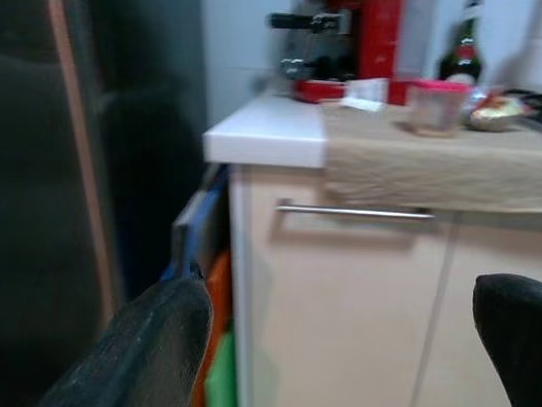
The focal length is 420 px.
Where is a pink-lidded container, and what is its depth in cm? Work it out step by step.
Location: (433, 100)
Edges: (407, 103), (460, 112)
Span in pixels = √((460 − 407)² + (112 − 103)²) = 54 px
True span ≈ 7.0 cm
Distance from the camera = focal length × true span / span in pixels = 420 × 7.0 / 54 = 54.4 cm
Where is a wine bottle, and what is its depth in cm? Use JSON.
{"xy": [461, 66], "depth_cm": 86.6}
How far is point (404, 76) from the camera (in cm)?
79.1
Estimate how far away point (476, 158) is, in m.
0.496
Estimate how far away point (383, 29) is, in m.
0.757
